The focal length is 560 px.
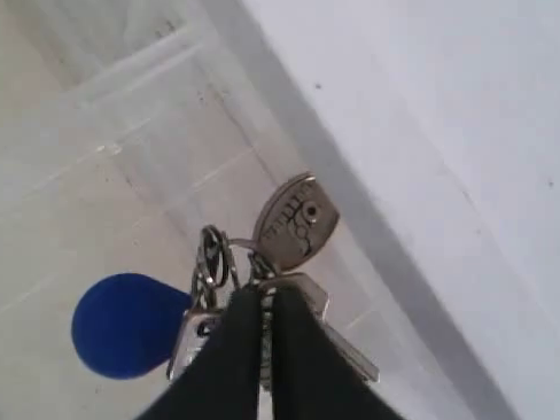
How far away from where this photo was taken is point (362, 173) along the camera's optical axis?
0.391 feet

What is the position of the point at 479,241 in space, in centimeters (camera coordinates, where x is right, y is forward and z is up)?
(4.5, 12.9, -0.7)

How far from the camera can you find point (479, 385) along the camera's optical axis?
0.132m

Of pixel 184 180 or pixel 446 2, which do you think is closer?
pixel 446 2

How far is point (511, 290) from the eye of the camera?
0.429 feet

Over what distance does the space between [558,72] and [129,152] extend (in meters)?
0.244

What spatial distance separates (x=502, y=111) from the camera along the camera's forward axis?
0.447 feet

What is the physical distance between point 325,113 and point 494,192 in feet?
0.156

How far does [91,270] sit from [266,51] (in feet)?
0.773

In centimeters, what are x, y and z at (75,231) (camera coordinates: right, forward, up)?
(-11.4, 31.6, -1.2)

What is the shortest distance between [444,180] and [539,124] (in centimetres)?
3.3

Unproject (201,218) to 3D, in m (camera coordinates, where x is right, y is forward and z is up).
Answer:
(-0.047, 0.340, -0.005)

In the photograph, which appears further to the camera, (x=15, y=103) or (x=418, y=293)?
(x=15, y=103)

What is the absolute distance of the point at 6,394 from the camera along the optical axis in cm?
29.7

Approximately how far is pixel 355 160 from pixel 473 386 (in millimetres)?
60

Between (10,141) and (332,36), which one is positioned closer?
(332,36)

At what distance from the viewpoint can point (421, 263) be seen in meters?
0.123

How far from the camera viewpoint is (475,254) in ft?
0.421

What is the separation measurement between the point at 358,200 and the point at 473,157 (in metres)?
0.031

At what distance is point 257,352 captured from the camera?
0.303 feet

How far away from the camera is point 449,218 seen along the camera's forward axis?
12.6 cm
